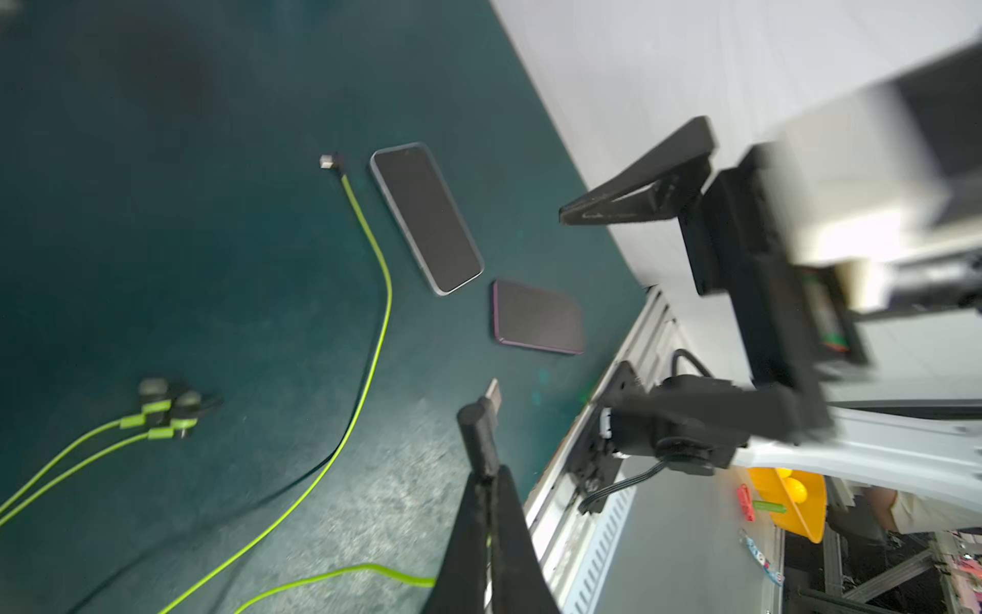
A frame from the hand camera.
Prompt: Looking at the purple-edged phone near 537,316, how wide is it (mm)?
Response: 76 millimetres

